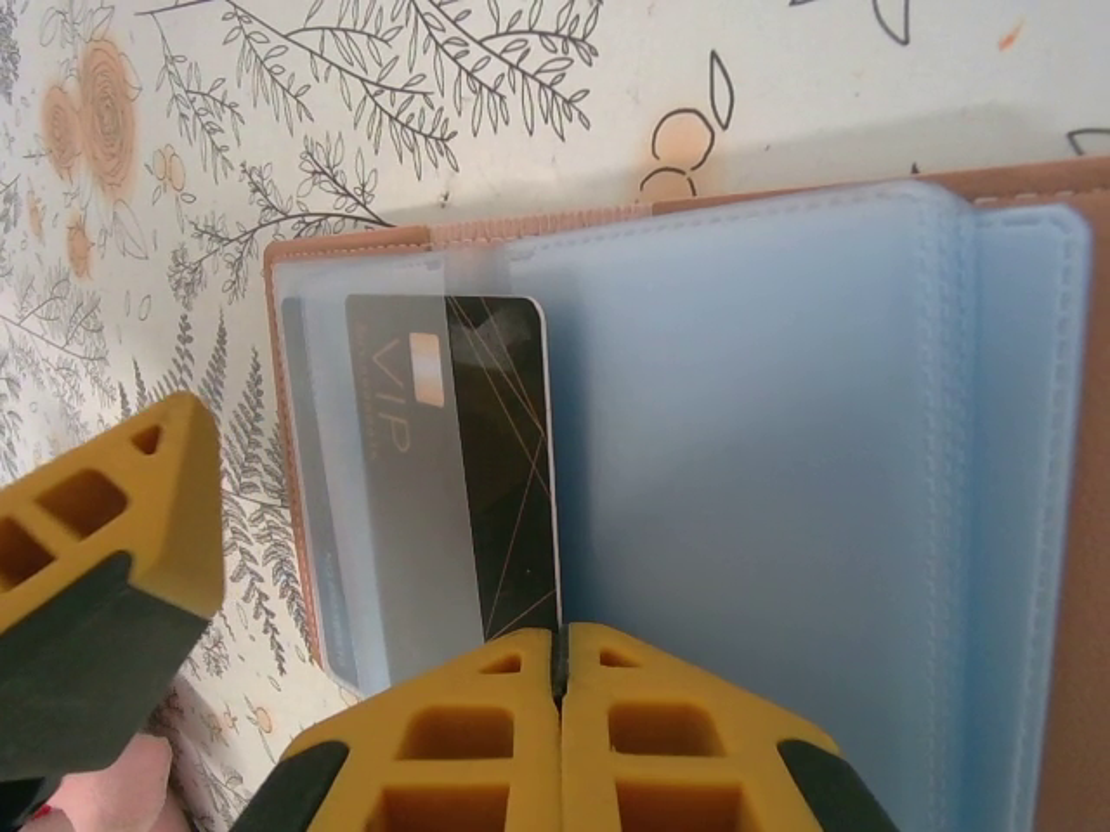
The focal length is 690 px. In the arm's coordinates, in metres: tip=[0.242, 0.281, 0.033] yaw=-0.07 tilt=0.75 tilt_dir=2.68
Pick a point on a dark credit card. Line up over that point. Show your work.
Dark credit card: pixel (512, 468)
Where the gripper would land: (609, 632)
Offset right in the image ≈ -0.013 m
Offset up in the image ≈ 0.024 m
Image right, in the arm's axes = (cos(yaw), sin(yaw)) = (cos(-0.07), sin(-0.07)) = (0.998, -0.070)
Image up, in the arm's axes = (-sin(yaw), cos(yaw)) = (0.070, 0.998)
Move = offset right · image right + offset up · image up = -0.013 · (0.998, -0.070) + 0.024 · (0.070, 0.998) = (-0.011, 0.025) m
Target = tip + move = (0.242, 0.281) + (-0.011, 0.025) = (0.231, 0.306) m
Length of the move = √((-0.011)² + 0.025²) = 0.027 m
Lined up to begin with (within 0.02 m)? 0.027 ≥ 0.02, so no
